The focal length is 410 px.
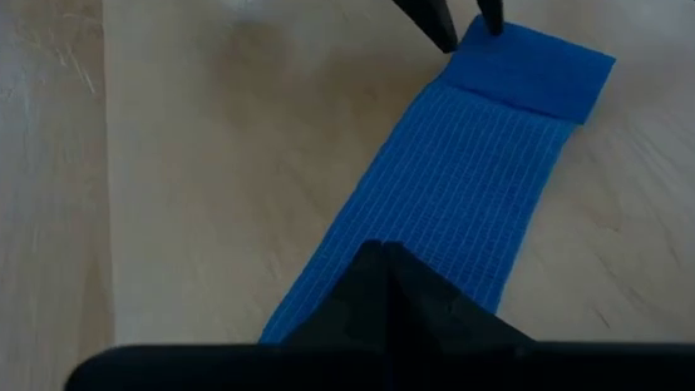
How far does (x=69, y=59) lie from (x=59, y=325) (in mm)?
100

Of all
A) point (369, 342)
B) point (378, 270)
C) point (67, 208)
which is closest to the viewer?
point (369, 342)

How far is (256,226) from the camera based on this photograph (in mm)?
103

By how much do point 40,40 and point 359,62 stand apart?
0.12m

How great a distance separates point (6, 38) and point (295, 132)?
4.91 inches

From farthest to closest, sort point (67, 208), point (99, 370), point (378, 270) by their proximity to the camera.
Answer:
point (67, 208)
point (378, 270)
point (99, 370)

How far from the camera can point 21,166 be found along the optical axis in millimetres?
119

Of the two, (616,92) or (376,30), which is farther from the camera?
(376,30)

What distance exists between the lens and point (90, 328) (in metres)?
0.09

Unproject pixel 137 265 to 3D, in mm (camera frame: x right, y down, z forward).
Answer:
(-52, 17, 100)

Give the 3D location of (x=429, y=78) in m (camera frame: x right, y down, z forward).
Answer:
(0.027, -0.038, 0.131)

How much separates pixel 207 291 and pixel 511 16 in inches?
5.38

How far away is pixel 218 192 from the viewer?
0.11 meters

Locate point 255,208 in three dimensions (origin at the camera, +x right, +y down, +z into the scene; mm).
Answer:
(-24, 3, 106)

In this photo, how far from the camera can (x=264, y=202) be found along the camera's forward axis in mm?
107

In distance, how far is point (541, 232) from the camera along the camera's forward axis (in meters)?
0.10

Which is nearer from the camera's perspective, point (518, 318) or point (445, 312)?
point (445, 312)

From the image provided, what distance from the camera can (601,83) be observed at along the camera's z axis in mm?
125

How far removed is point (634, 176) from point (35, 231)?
0.16m

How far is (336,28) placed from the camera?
151 mm

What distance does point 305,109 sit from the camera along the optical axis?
0.12 meters

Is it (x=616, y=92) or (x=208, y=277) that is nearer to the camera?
(x=208, y=277)
